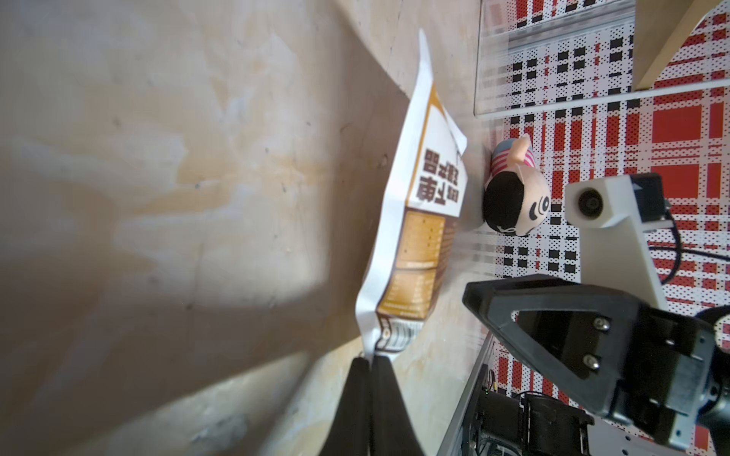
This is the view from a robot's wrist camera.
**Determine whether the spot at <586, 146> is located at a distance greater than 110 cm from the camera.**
No.

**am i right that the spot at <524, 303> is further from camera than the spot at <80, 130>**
Yes.

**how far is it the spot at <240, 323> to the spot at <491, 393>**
49 cm.

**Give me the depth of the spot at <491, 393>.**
43 cm.

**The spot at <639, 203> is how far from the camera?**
17 cm.

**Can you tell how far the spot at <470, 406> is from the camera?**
39 cm.

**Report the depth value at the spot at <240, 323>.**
7 cm.

